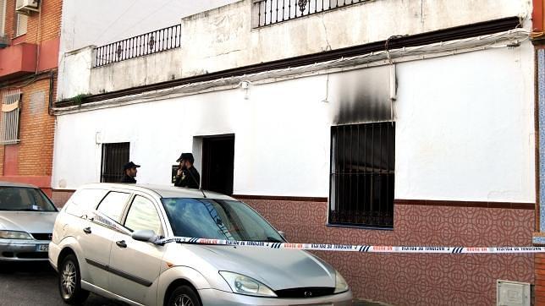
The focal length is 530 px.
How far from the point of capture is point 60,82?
1364 cm

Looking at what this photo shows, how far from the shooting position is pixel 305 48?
8406 mm

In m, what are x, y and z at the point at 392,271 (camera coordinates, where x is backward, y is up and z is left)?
(-7.05, -1.59, -1.60)

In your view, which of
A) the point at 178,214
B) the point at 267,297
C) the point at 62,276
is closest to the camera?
the point at 267,297

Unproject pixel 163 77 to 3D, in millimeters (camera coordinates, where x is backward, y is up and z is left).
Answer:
(-10938, 1567, 2250)

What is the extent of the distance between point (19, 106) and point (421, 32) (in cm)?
1190

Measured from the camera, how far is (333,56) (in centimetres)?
802

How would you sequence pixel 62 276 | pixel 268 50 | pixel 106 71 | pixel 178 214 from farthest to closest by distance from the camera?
pixel 106 71 > pixel 268 50 > pixel 62 276 > pixel 178 214

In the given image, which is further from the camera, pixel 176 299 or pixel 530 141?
pixel 530 141

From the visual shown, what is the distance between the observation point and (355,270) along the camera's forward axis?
7.47 metres

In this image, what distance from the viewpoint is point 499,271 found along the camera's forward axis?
6141 mm

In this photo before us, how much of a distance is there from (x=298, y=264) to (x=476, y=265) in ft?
8.24

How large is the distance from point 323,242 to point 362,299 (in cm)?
98

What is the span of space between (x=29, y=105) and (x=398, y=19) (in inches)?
436

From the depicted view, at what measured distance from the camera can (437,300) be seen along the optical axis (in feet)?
21.6

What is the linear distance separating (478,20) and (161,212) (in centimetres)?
448

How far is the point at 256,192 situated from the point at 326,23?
2962 mm

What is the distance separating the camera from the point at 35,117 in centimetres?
1428

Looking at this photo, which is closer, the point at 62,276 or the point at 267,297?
the point at 267,297

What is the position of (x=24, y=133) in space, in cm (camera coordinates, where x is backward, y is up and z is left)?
(-1456, 55, 682)

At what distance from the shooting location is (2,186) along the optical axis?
959cm

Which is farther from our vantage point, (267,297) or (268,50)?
(268,50)

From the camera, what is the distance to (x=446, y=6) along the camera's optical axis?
22.6ft
